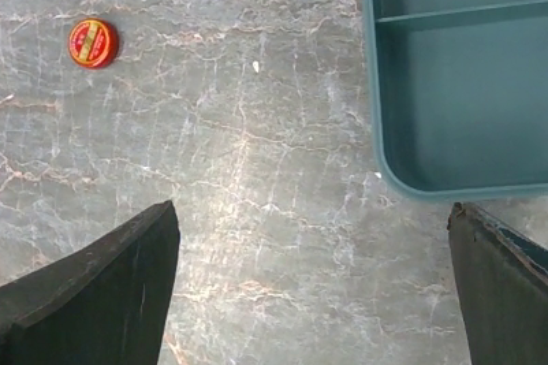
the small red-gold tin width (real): 2.6 cm.
